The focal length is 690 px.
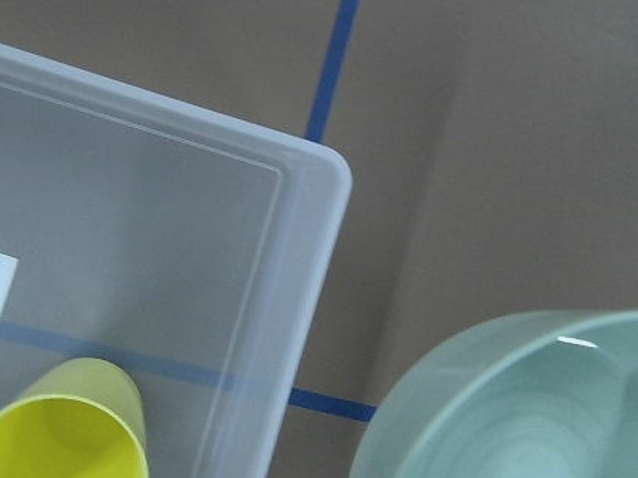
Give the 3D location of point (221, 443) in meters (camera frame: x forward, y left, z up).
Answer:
(0.383, 0.053, -0.111)

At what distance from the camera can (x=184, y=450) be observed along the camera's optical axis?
0.392 meters

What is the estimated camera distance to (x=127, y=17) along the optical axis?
353mm

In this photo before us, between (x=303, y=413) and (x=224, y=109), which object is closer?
(x=224, y=109)

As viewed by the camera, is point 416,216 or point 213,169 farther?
point 416,216

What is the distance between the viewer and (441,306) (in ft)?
1.326

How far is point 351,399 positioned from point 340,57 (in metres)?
0.194

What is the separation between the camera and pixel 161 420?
387mm

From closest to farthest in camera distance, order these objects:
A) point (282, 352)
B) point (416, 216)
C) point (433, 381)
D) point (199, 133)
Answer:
point (433, 381), point (282, 352), point (199, 133), point (416, 216)

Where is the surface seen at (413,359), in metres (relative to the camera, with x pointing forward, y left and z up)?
(0.406, -0.054, -0.069)

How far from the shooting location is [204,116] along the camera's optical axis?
0.272 metres

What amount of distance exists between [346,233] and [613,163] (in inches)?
6.47

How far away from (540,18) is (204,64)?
0.191m

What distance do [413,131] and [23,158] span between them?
0.687ft

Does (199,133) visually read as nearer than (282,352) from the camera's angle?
No

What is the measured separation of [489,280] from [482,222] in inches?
1.36

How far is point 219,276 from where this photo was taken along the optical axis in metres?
0.380

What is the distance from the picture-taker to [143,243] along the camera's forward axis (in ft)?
1.215

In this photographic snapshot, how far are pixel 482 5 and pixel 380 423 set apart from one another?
0.900ft

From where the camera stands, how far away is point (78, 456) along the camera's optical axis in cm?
36.9

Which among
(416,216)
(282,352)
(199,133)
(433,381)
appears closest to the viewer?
(433,381)

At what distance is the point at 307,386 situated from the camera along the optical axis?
398 millimetres

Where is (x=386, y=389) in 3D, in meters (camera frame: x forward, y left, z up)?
(0.408, -0.039, -0.087)
